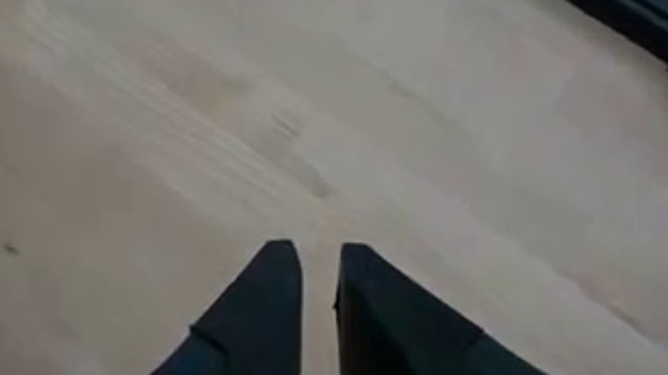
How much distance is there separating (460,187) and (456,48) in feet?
0.294

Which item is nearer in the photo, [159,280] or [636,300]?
[159,280]

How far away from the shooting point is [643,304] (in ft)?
1.240

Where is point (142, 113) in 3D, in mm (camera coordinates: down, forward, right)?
(-38, 355, -100)

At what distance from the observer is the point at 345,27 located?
0.409 metres

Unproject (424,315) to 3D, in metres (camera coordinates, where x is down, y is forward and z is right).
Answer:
(0.014, 0.082, 0.010)

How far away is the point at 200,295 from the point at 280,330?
256 millimetres

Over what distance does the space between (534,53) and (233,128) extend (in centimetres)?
19.0

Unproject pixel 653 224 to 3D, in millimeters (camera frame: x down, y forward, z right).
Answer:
(19, 400, 168)

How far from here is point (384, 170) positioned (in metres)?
0.375

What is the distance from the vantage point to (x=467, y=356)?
0.072 m

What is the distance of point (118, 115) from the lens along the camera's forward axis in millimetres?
351

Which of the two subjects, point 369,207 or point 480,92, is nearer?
point 369,207

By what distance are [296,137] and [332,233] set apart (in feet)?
0.181

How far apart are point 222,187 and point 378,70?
0.116 m

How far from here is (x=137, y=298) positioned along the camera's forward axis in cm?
31.6

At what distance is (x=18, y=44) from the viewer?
35.4 centimetres

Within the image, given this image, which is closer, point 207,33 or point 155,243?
point 155,243

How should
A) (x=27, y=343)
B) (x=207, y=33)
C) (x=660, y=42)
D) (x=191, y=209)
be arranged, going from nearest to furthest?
(x=27, y=343), (x=191, y=209), (x=207, y=33), (x=660, y=42)

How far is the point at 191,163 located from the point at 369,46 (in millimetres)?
128

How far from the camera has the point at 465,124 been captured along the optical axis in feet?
1.309

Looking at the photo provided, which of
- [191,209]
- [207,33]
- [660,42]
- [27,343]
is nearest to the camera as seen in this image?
[27,343]

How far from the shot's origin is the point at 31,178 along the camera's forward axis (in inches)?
12.82
